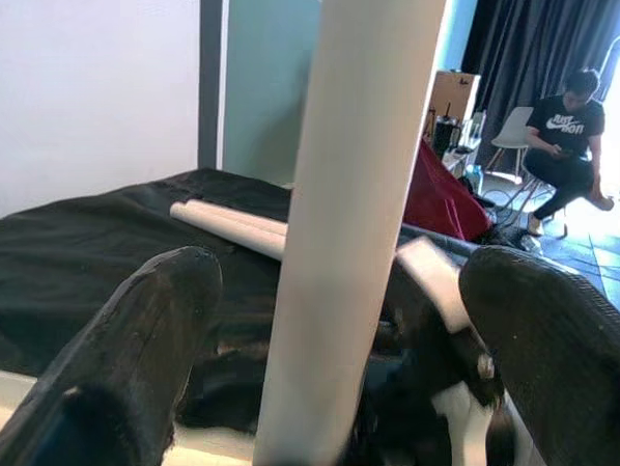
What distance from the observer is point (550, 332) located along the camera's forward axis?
0.233ft

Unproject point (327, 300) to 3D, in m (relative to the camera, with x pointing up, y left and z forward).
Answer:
(-0.016, -0.004, 0.103)

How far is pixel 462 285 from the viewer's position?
0.10 metres

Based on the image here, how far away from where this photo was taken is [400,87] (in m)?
0.09

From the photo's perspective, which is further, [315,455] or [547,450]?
[315,455]

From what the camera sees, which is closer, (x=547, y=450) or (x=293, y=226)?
(x=547, y=450)

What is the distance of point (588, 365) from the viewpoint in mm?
63

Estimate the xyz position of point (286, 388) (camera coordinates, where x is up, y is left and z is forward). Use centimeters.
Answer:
(-4.2, 0.6, 11.5)

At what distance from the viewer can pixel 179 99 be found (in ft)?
2.85

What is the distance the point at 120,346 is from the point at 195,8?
3.116 feet

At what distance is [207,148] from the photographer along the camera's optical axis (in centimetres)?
94.0

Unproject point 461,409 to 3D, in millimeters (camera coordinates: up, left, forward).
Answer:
(-55, -47, 131)

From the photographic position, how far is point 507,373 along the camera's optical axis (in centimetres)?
8.3

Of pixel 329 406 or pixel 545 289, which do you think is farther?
pixel 329 406

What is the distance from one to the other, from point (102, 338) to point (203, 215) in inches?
22.93

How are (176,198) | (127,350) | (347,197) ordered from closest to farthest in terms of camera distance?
(127,350) → (347,197) → (176,198)

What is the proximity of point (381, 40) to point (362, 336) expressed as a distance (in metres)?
0.07

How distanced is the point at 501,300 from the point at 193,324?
0.202ft

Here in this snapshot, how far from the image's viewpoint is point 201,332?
0.09m

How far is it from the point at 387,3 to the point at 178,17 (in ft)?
2.91

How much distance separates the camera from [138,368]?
0.06m

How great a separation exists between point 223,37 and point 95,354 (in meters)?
0.98

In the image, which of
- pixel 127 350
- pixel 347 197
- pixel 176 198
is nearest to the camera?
pixel 127 350
